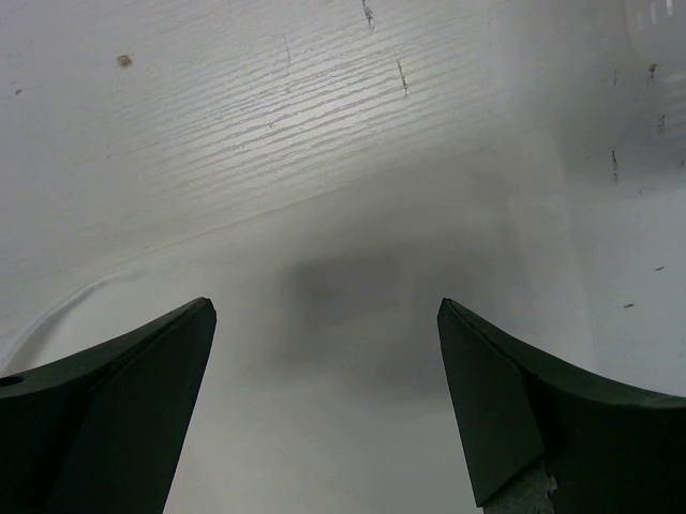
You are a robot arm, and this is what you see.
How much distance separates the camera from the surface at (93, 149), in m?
0.200 m.
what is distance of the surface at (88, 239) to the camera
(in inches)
8.3 in.
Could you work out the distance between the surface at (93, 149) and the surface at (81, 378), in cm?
16.1 cm.
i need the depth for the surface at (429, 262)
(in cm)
20.4 cm.
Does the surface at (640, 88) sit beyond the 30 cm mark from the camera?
No.
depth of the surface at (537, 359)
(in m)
0.092 m.
